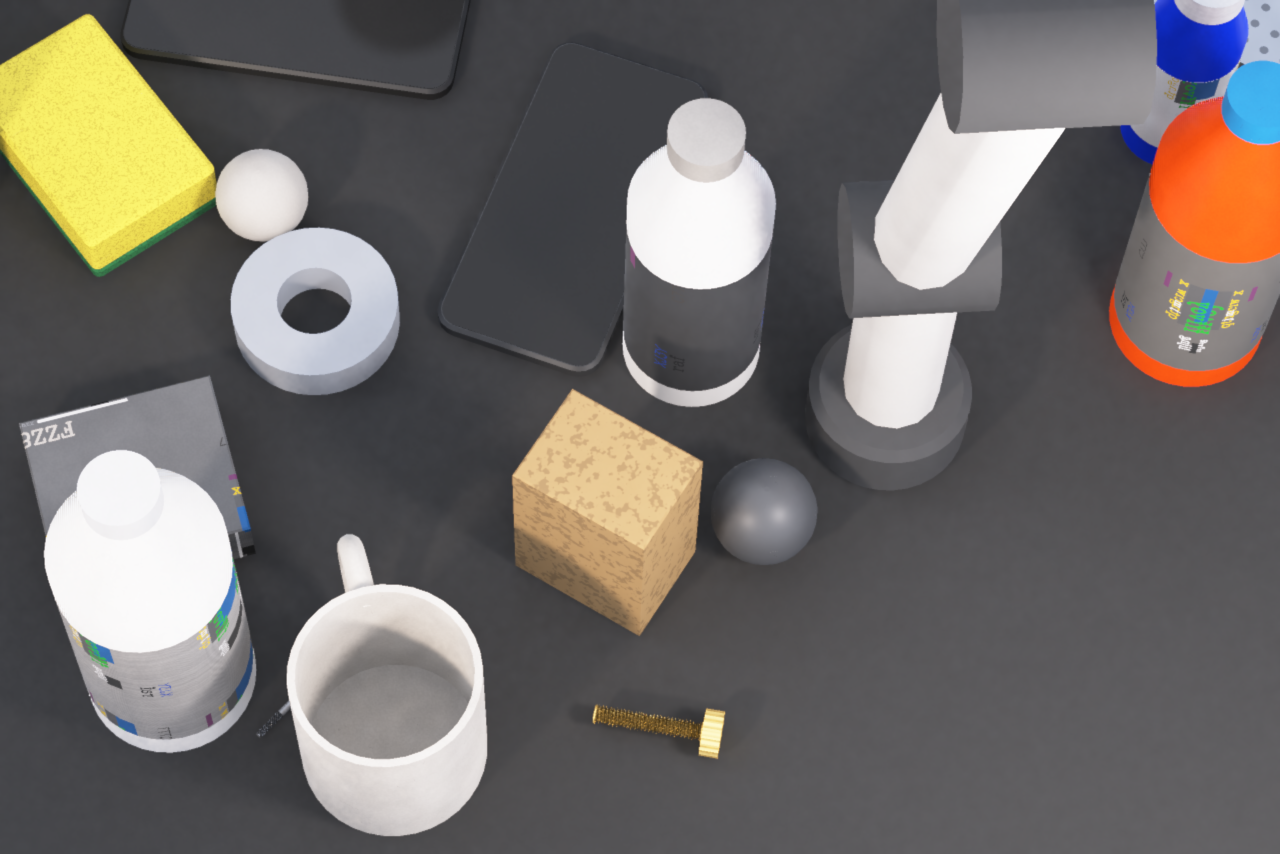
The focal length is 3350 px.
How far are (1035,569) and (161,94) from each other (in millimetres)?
442

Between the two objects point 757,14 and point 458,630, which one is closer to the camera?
point 458,630

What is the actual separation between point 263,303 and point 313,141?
9.5 cm

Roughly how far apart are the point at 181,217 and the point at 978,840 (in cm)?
43.7

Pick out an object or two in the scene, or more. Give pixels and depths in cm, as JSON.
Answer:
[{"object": "box", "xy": [606, 511], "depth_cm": 131.1}]

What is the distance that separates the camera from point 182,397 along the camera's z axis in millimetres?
1400

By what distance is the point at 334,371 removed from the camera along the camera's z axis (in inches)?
55.72

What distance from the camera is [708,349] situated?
1.39 metres

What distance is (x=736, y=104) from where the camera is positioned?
1.50 meters

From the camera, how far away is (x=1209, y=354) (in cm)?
141.4

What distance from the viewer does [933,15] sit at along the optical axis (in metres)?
1.52

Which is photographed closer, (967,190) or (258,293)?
(967,190)

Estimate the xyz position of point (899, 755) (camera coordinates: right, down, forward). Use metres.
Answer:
(0.106, 0.134, 1.366)

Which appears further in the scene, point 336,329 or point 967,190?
point 336,329

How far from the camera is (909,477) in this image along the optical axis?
1404 millimetres

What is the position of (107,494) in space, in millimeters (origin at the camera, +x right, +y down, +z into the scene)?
(-192, 24, 1210)

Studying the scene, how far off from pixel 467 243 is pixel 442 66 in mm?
90

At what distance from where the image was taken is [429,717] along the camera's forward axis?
136.5 centimetres
